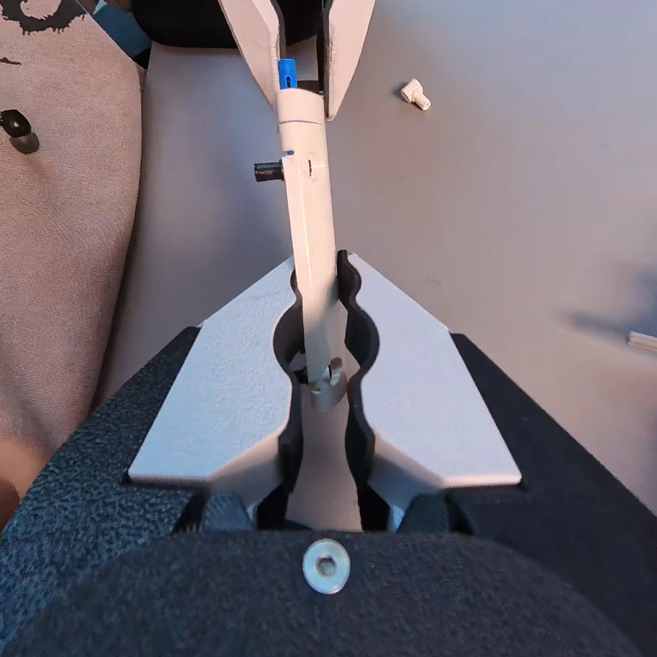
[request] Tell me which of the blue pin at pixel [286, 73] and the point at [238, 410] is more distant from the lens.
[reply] blue pin at pixel [286, 73]
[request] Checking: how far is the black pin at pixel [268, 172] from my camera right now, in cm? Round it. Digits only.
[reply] 11
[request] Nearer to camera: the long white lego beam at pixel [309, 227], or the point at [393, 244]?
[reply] long white lego beam at pixel [309, 227]
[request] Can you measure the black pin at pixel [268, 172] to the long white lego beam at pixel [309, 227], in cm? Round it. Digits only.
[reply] 2
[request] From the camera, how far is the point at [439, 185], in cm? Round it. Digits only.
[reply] 18
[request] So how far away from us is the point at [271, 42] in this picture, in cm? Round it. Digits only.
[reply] 11
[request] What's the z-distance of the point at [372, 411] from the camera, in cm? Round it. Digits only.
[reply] 8
